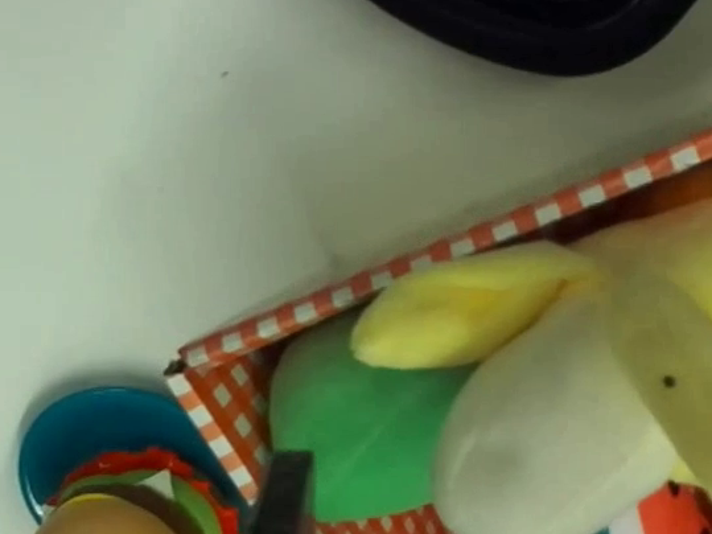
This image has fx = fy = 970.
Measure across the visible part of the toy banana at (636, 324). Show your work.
True span ~ 5.7 cm
Edges: (614, 228), (673, 476)
Apparent span = sqrt((673 - 614)**2 + (476 - 228)**2) = 255 px
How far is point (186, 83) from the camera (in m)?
0.321
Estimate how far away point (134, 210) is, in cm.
34.3
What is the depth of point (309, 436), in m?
0.257
